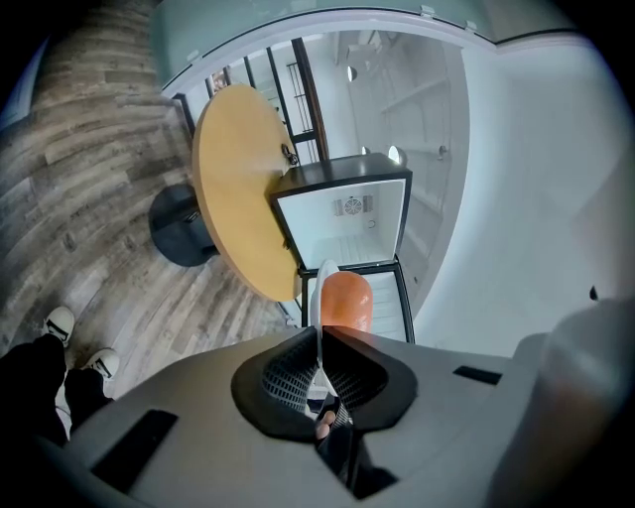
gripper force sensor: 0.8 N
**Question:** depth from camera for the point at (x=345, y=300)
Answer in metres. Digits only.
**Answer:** 0.121

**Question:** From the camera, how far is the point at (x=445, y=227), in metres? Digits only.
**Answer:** 1.354

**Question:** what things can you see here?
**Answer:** there's a gripper, an open box-like appliance, a round yellow panel, an orange rounded object, a wood-look floor and someone's shoes.

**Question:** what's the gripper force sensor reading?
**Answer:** 0.8 N

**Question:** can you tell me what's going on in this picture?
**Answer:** a wide fisheye view looks past a gripper at an orange rounded object in front of an open black and white box-like unit, with a person's feet off to the left.

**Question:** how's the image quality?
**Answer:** a bit soft, with fisheye distortion and dark corners

